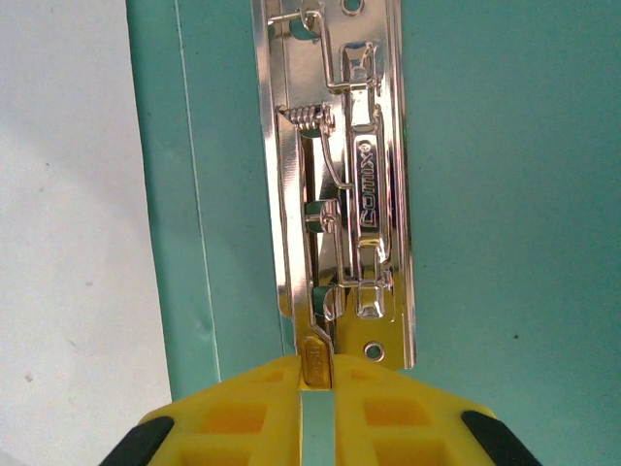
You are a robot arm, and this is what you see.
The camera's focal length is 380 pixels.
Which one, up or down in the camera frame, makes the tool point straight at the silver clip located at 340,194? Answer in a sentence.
That's a move up.
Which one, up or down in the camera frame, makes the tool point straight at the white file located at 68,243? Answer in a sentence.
That's a move up.
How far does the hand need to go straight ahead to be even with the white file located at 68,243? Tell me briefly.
Roughly 3 cm ahead of the tips.
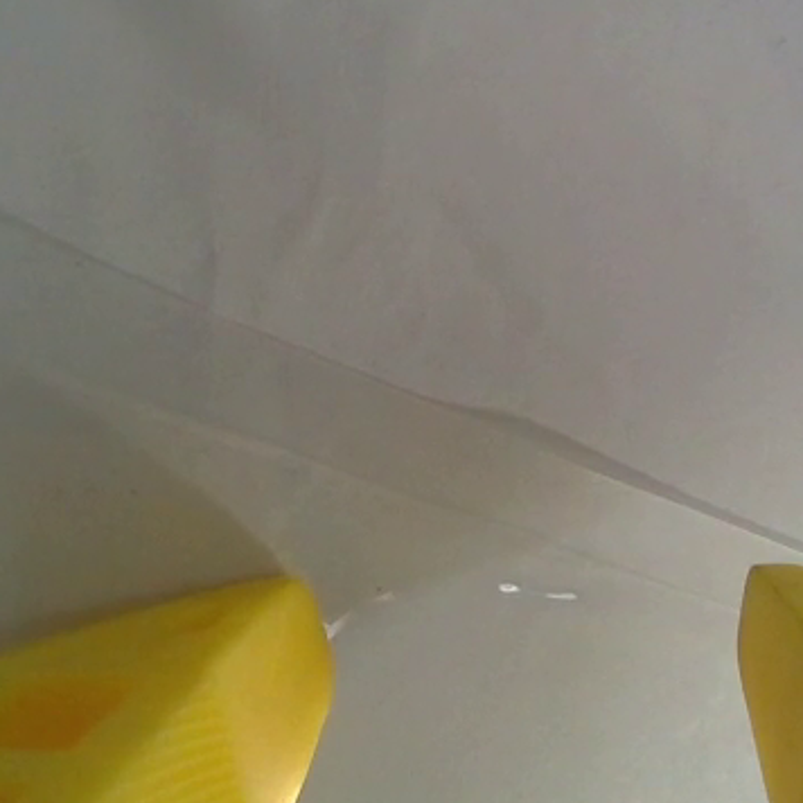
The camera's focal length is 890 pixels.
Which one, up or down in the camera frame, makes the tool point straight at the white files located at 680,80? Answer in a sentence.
That's a move up.
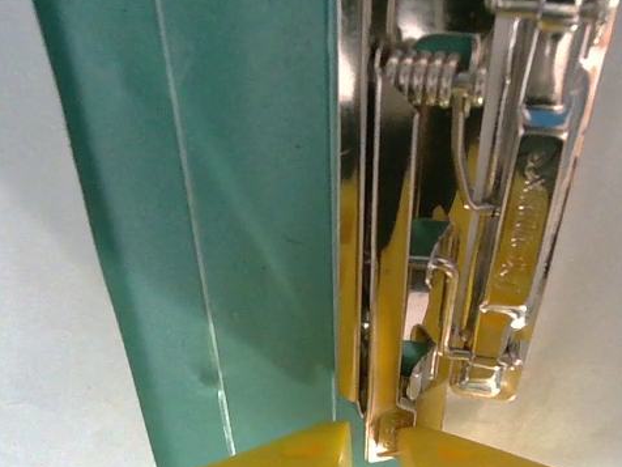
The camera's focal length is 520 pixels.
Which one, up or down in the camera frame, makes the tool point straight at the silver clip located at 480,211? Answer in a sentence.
That's a move up.
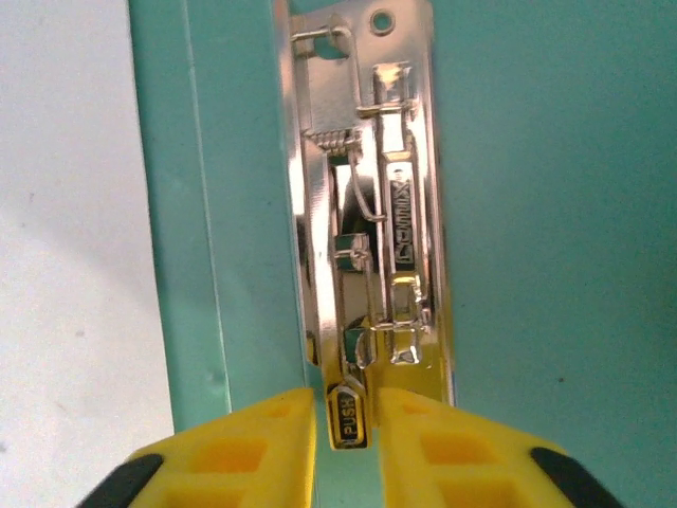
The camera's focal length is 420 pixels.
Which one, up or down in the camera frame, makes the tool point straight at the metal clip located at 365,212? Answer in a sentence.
That's a move up.
